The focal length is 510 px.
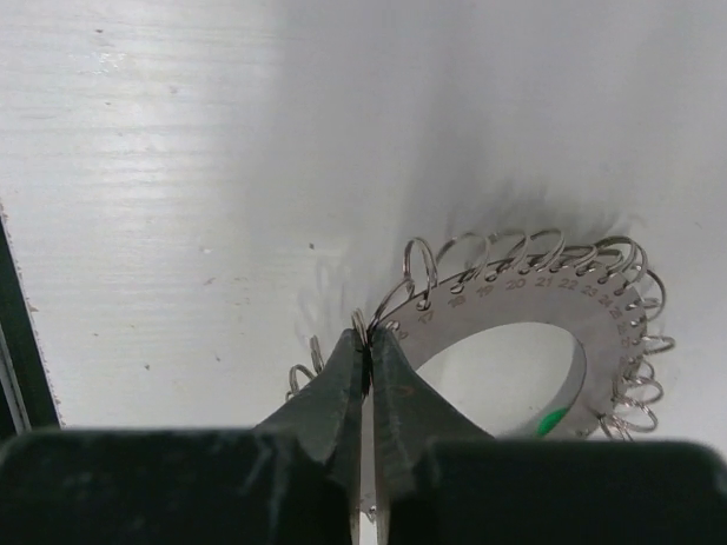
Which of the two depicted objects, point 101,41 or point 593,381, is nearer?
point 101,41

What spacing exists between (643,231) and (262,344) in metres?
0.153

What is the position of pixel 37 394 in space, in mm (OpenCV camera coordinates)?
(-138, 52, 216)

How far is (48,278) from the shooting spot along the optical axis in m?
0.187

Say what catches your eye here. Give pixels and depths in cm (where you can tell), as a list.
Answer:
- keyring (533,301)
- green key (549,423): 22.4 cm

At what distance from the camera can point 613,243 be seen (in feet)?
0.615

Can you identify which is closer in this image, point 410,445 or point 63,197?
point 410,445

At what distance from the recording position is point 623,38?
0.518 ft

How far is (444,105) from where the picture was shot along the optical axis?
16.6 centimetres

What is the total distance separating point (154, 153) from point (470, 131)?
10.5 cm

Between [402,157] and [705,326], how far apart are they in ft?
0.486

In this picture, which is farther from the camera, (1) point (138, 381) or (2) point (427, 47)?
(1) point (138, 381)

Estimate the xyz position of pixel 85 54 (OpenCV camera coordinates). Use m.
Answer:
(-0.084, -0.066, 0.155)

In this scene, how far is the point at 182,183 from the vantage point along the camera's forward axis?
0.570 feet

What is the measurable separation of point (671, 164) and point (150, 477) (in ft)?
0.645

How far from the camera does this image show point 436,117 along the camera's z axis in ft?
0.548

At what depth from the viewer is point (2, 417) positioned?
8.75 inches

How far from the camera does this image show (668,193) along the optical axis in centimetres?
18.2
